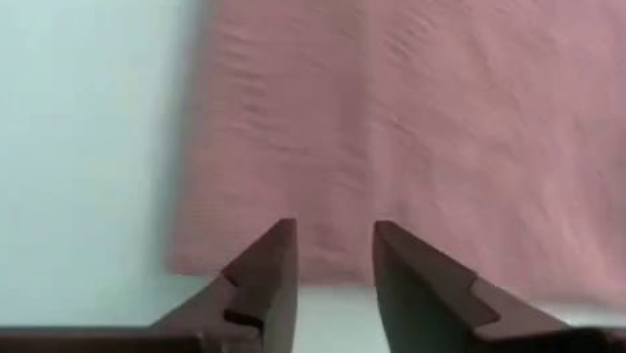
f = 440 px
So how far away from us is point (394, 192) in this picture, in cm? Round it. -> ~21 centimetres
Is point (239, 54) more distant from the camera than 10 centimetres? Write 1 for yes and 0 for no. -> 1
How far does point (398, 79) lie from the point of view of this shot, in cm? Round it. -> ~22 centimetres
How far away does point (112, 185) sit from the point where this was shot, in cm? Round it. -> ~15 centimetres
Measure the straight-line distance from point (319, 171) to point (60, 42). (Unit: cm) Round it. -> ~11 centimetres
